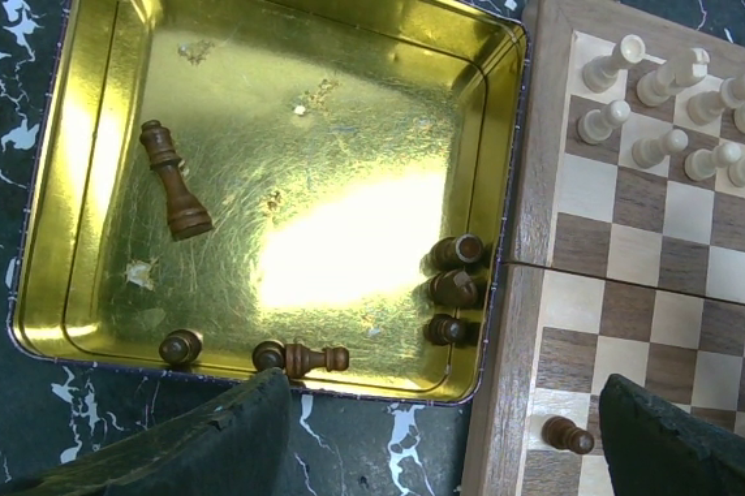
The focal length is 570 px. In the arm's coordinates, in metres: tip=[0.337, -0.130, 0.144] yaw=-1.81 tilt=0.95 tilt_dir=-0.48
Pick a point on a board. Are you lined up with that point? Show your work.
Board: at (698, 287)
Going straight down, the gripper lands at: (366, 363)
Error right in the image ≈ 0.173 m
Error up in the image ≈ 0.039 m
Image right, in the arm's axes = (cos(yaw), sin(yaw)) = (cos(-1.81), sin(-1.81)) = (-0.237, -0.972)
Image up, in the arm's axes = (-sin(yaw), cos(yaw)) = (0.972, -0.237)
Move = error right * image right + error up * image up = 0.173 * (-0.237, -0.972) + 0.039 * (0.972, -0.237) = (-0.003, -0.177) m
Goal = tip + move = (0.337, -0.130) + (-0.003, -0.177) = (0.334, -0.307) m
Distance to move = sqrt((-0.003)^2 + (-0.177)^2) = 0.177 m
Lined up (within 0.02 m)? 0.177 >= 0.02, so no
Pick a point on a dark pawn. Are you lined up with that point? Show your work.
Dark pawn: at (564, 435)
Going straight down, the gripper lands at: (366, 363)
Error right in the image ≈ 0.089 m
Error up in the image ≈ -0.034 m
Image right, in the arm's axes = (cos(yaw), sin(yaw)) = (cos(-1.81), sin(-1.81)) = (-0.237, -0.972)
Image up, in the arm's axes = (-sin(yaw), cos(yaw)) = (0.972, -0.237)
Move = error right * image right + error up * image up = 0.089 * (-0.237, -0.972) + (-0.034) * (0.972, -0.237) = (-0.054, -0.078) m
Goal = tip + move = (0.337, -0.130) + (-0.054, -0.078) = (0.283, -0.208) m
Distance to move = sqrt((-0.054)^2 + (-0.078)^2) = 0.095 m
Lined up (within 0.02 m)? 0.095 >= 0.02, so no
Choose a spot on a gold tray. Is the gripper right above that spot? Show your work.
Gold tray: at (334, 103)
Going straight down, the gripper lands at: (366, 363)
Error right in the image ≈ -0.016 m
Error up in the image ≈ 0.122 m
Image right, in the arm's axes = (cos(yaw), sin(yaw)) = (cos(-1.81), sin(-1.81)) = (-0.237, -0.972)
Image up, in the arm's axes = (-sin(yaw), cos(yaw)) = (0.972, -0.237)
Move = error right * image right + error up * image up = -0.016 * (-0.237, -0.972) + 0.122 * (0.972, -0.237) = (0.122, -0.013) m
Goal = tip + move = (0.337, -0.130) + (0.122, -0.013) = (0.459, -0.143) m
Distance to move = sqrt(0.122^2 + (-0.013)^2) = 0.123 m
Lined up (within 0.02 m)? 0.123 >= 0.02, so no
